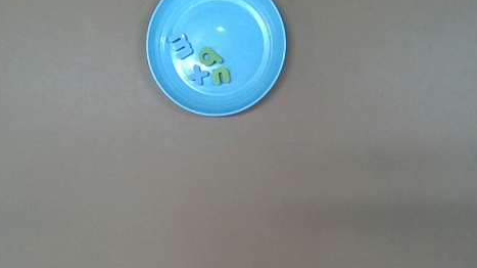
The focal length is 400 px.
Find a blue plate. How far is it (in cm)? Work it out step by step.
Location: (216, 34)
Opposite edges: (146, 43), (285, 43)
Span in pixels = 285 - 146 = 139 px
Real span ~ 19.9 cm
Distance = focal length * real span / span in pixels = 400 * 19.9 / 139 = 57.3 cm
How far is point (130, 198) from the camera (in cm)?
61.9
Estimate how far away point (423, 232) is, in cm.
59.9
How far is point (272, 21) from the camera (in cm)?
56.2
